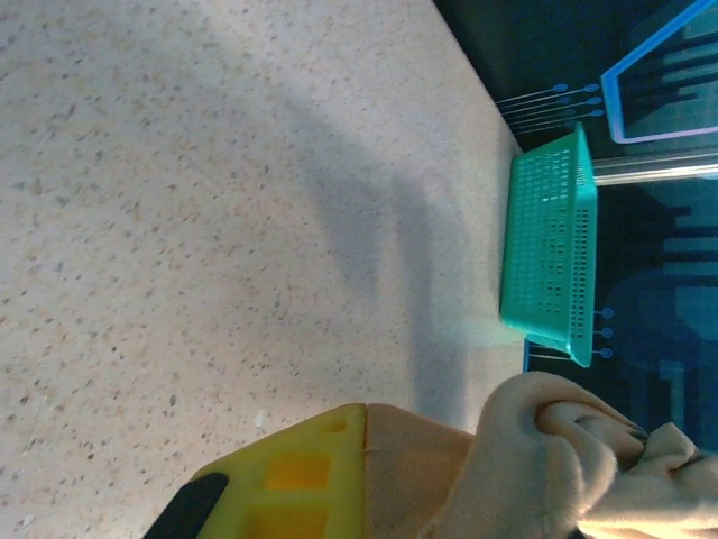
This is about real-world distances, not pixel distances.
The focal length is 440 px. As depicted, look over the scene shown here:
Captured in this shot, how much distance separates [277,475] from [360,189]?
0.982ft

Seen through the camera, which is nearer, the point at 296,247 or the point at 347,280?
the point at 296,247

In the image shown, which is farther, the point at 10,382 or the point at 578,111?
the point at 578,111

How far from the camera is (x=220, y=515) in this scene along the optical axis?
54 mm

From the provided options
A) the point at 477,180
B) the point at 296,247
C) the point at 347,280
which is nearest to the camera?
the point at 296,247

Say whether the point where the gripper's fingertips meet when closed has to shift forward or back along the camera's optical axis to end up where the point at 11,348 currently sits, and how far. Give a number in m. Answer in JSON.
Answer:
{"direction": "forward", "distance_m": 0.068}

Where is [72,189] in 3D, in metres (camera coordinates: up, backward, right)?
(0.033, -0.178, -0.118)

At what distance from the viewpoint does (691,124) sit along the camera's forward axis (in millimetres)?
680

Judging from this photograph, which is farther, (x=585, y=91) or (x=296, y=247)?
(x=585, y=91)

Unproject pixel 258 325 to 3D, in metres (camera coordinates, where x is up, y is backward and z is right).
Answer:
(-0.034, -0.263, -0.060)

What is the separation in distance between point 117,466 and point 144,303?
7.3 cm

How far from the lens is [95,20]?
0.607 feet

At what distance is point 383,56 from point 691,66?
1.477 ft

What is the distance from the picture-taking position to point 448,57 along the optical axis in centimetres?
50.2

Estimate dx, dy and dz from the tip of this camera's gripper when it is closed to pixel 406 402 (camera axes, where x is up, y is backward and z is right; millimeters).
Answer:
(-94, -326, 45)

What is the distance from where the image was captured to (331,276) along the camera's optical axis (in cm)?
32.1

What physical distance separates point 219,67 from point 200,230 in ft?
0.298

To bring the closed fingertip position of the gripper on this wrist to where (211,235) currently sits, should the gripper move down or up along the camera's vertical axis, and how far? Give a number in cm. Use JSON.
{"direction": "up", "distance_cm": 5.2}

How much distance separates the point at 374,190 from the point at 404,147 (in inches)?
2.89

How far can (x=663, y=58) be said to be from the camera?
0.549 metres

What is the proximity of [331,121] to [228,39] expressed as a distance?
96 millimetres

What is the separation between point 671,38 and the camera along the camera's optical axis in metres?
0.515

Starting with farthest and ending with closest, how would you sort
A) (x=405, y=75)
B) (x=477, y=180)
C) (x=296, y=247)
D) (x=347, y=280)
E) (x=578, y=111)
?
(x=578, y=111)
(x=477, y=180)
(x=405, y=75)
(x=347, y=280)
(x=296, y=247)

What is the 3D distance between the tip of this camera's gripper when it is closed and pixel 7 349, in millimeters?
148

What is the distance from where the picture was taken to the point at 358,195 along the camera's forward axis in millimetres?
351

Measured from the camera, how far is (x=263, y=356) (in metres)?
0.265

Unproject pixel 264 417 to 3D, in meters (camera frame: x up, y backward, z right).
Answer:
(-0.091, -0.266, -0.058)
